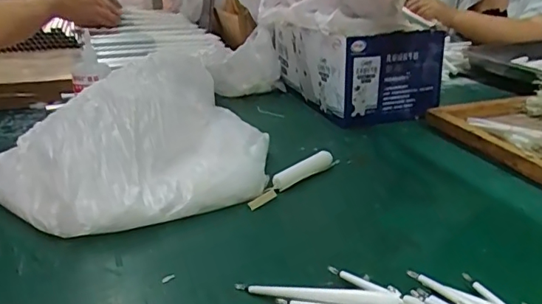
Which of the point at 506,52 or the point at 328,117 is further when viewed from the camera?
the point at 506,52

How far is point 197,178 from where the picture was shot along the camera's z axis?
1.619ft

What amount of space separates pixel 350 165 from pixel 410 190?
88mm

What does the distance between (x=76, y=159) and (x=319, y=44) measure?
0.41 m

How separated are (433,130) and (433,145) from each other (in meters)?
0.06

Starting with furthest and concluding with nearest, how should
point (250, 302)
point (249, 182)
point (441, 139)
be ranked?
1. point (441, 139)
2. point (249, 182)
3. point (250, 302)

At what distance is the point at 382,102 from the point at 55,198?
1.540ft

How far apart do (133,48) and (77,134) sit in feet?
1.93

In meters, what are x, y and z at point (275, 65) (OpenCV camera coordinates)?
(0.007, -0.151, 0.881)

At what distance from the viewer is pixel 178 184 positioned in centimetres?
48.1

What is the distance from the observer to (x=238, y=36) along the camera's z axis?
1.10m

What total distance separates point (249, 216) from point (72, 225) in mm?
161

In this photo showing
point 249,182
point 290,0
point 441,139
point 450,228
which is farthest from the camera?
point 290,0

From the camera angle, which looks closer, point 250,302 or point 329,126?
point 250,302

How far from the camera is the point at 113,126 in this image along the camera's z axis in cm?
50.3

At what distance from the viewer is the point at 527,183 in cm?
55.9

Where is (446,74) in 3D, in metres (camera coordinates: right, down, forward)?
(0.346, -0.154, 0.999)

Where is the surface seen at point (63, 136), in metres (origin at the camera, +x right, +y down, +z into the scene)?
(-0.199, -0.015, 0.485)

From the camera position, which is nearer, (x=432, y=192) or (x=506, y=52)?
(x=432, y=192)

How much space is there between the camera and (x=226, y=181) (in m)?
0.51

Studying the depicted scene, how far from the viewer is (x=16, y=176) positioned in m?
0.51

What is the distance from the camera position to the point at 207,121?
64.2 cm

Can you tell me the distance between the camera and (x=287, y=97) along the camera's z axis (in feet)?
2.83
